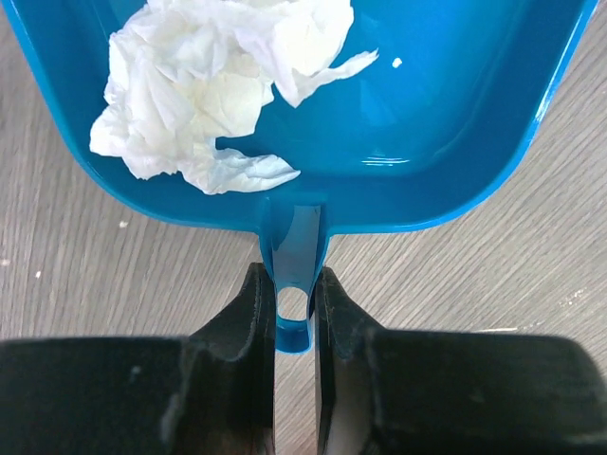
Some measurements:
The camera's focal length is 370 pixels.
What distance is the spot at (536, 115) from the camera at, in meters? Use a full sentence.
Measured from the camera, the spot at (536, 115) is 0.085 m away.
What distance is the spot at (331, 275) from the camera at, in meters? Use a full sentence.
The spot at (331, 275) is at a depth of 0.131 m.
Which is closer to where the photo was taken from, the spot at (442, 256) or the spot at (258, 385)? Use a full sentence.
In the depth comparison of the spot at (442, 256) and the spot at (258, 385), the closer one is the spot at (258, 385).
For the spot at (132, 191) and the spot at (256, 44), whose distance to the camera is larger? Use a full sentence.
As for the spot at (132, 191) and the spot at (256, 44), the farther away is the spot at (132, 191).
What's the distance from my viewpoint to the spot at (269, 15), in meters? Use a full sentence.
The spot at (269, 15) appears at a camera distance of 0.080 m.
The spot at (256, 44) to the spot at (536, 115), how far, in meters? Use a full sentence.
A string stretched from the spot at (256, 44) to the spot at (536, 115) would measure 0.065 m.
